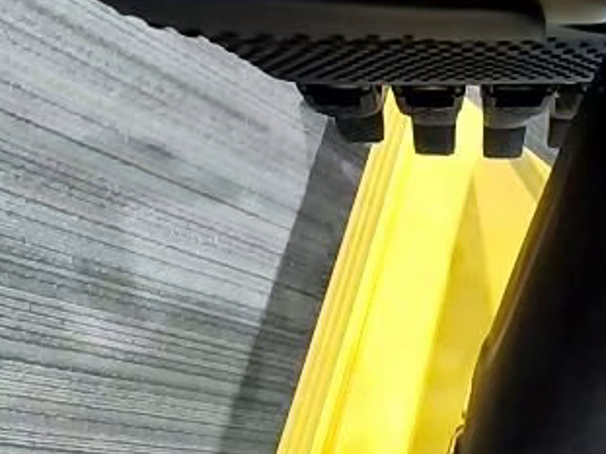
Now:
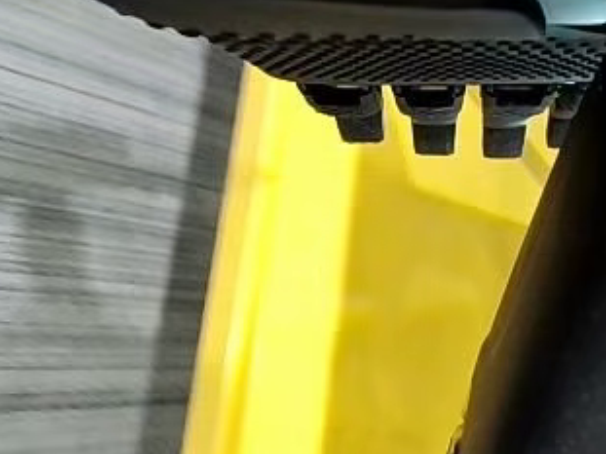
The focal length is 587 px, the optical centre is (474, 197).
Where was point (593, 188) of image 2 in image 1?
on the gripper
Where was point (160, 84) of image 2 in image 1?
[280, 193]
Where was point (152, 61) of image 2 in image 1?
[277, 172]
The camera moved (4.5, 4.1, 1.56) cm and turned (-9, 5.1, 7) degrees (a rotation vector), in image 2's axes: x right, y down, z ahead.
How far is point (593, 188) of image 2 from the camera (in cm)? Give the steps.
Same point in image 1: it moves with the camera, so can't triangulate
Estimated depth ≈ 6.2 cm
